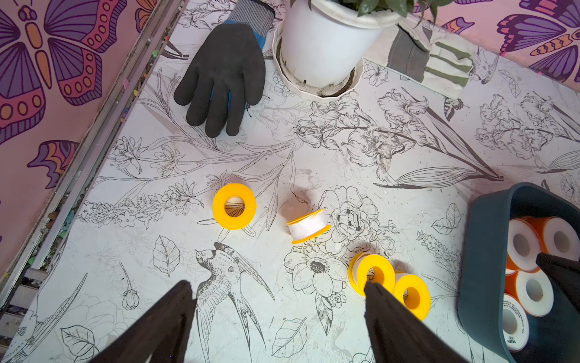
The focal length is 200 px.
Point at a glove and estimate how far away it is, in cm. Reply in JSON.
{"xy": [222, 82], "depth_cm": 30.8}
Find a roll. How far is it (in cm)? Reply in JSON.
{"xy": [514, 319], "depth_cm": 29.8}
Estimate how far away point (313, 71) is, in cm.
32.0
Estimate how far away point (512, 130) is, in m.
0.414
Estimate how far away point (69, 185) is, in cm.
31.1
